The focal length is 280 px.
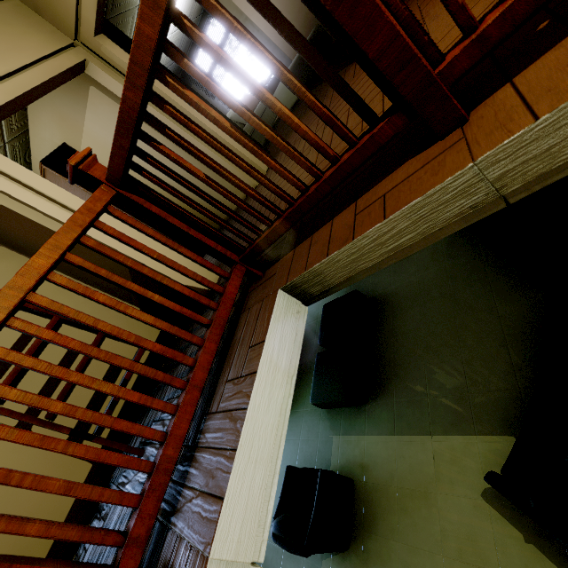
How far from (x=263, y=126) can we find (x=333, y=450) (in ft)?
15.5

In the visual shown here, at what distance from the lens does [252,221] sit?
281 centimetres

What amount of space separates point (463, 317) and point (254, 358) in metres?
3.56

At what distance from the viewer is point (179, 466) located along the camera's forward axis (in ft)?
4.40

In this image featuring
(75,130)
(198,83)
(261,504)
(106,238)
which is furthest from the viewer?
(198,83)

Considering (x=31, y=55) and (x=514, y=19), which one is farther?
(x=31, y=55)

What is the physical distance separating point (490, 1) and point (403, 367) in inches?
154

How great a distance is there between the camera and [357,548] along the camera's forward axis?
11.3 ft

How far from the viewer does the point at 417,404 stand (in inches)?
146

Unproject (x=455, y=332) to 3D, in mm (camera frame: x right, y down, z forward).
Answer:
(2272, 640, 3758)

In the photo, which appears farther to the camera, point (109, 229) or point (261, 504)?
point (109, 229)

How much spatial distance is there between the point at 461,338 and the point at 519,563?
210 centimetres

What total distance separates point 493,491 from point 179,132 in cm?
496

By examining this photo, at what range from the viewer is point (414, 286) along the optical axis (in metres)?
4.71

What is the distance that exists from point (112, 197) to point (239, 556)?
1521 millimetres

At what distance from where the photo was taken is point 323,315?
5.77 metres

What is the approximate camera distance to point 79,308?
104 inches

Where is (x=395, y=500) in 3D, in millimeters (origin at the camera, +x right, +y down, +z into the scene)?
(1312, 2556, 3346)

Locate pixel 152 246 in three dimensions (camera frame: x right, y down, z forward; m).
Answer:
(-1.17, -0.33, 2.52)

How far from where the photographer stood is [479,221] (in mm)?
4055

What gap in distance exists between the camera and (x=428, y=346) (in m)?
3.98

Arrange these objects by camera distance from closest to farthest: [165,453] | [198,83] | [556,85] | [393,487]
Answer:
[556,85]
[165,453]
[393,487]
[198,83]

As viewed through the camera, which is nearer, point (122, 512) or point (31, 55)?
point (122, 512)
